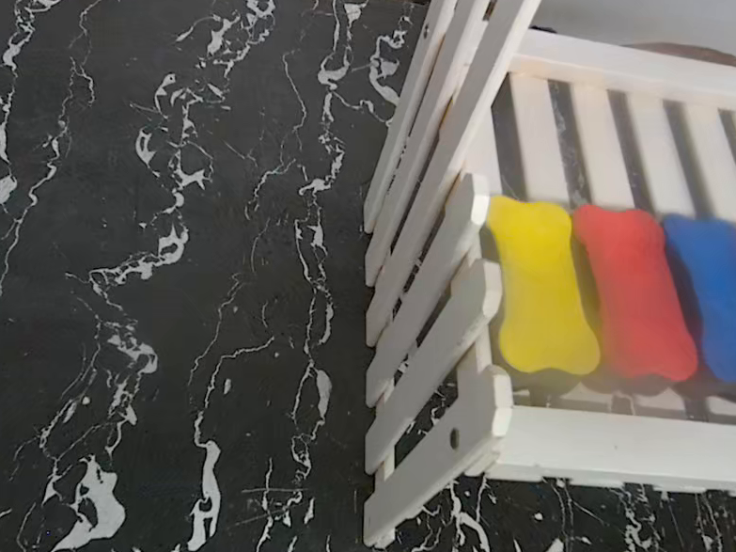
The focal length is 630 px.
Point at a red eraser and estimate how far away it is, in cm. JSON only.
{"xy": [648, 346], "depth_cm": 22.5}
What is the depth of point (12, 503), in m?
0.306
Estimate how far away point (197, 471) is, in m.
0.329
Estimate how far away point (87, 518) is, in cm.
30.9
